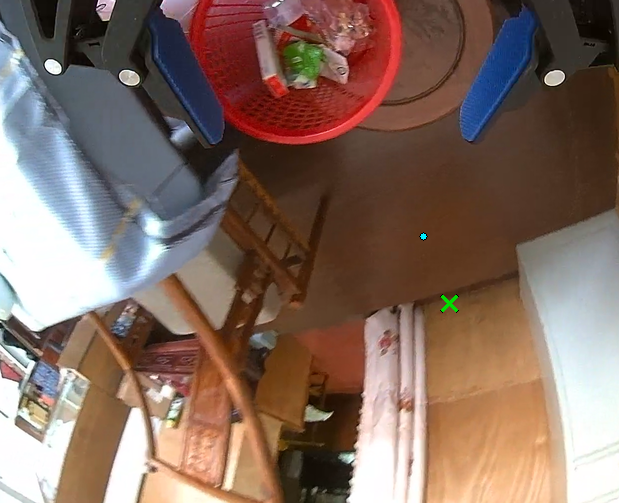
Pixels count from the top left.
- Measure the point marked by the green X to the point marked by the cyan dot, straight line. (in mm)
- Approximately 549 millimetres.
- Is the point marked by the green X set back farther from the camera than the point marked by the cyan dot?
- Yes.
